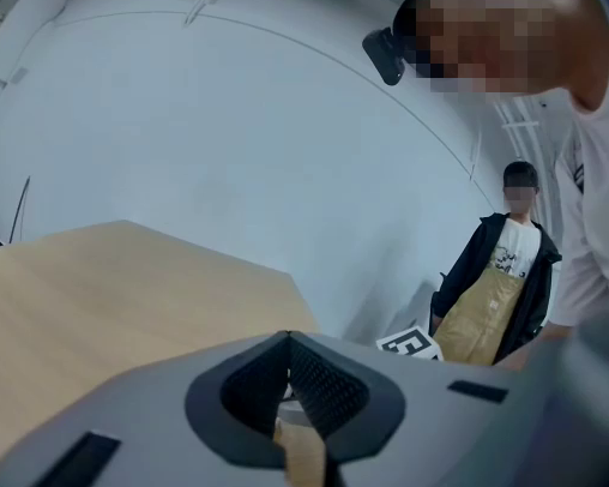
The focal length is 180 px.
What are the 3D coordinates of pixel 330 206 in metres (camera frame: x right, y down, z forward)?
(0.150, -0.210, 1.028)

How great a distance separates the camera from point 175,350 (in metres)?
0.259

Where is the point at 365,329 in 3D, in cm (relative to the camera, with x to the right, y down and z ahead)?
(49.1, 68.2, 135.3)

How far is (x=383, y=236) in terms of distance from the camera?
1187 millimetres

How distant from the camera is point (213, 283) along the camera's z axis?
58.1 cm

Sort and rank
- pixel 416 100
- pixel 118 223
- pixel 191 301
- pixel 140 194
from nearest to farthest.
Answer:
pixel 191 301 → pixel 118 223 → pixel 140 194 → pixel 416 100

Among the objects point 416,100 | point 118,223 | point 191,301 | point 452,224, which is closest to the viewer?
point 191,301

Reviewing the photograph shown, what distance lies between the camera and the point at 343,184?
1.020m

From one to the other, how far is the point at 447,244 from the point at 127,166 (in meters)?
2.392

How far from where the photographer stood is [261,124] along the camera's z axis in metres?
0.815

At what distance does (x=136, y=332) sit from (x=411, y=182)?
1549 mm

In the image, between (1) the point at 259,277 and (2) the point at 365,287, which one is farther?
(2) the point at 365,287

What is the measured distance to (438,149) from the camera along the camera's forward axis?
1.195 metres

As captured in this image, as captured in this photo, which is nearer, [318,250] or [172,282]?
[172,282]

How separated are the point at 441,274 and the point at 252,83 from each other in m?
1.832

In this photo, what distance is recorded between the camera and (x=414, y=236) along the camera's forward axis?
1282 millimetres

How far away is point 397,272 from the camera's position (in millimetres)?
1307

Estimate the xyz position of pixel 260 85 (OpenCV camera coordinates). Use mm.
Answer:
(-213, -845, 760)

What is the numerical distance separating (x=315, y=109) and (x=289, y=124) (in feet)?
0.604

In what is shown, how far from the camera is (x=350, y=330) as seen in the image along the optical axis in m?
1.306

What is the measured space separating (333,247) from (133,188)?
117.9 centimetres

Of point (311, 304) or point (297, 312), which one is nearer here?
point (297, 312)

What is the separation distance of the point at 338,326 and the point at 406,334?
116.1 cm
